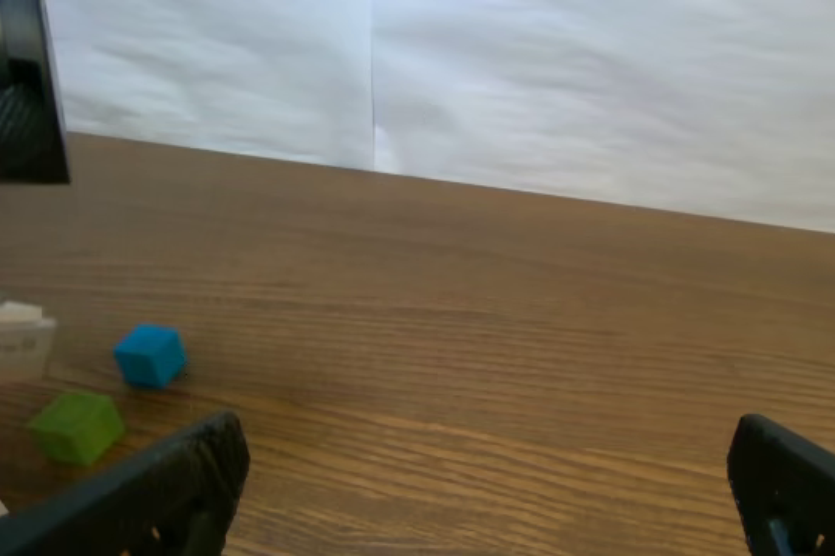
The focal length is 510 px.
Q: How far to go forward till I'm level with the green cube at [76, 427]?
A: Approx. 11.5 centimetres.
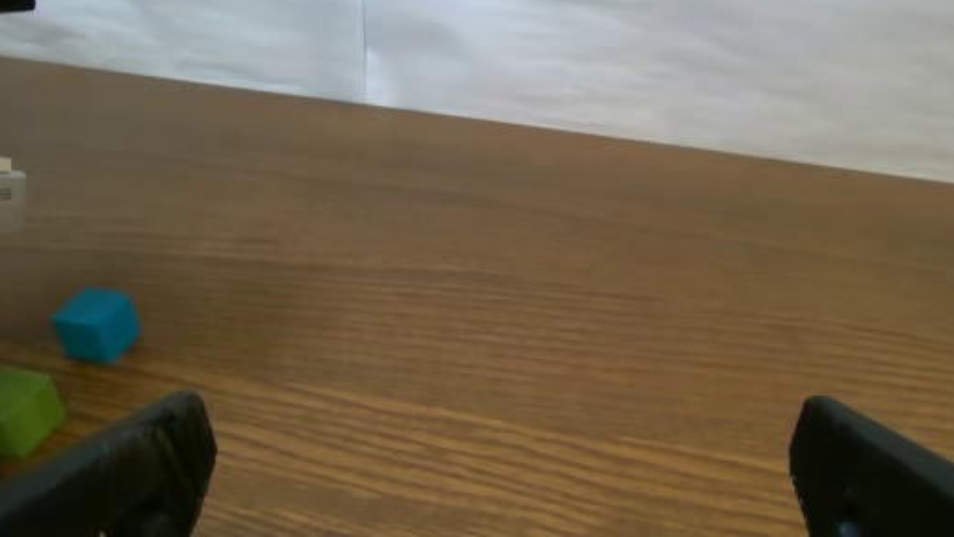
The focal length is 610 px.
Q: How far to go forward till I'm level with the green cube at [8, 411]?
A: Approx. 11.5 centimetres.
